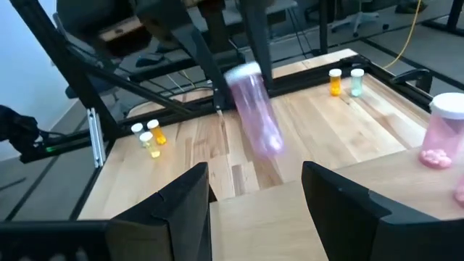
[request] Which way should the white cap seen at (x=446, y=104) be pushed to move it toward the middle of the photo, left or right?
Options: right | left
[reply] left
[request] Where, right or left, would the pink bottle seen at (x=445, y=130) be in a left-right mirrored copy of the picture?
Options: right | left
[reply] left
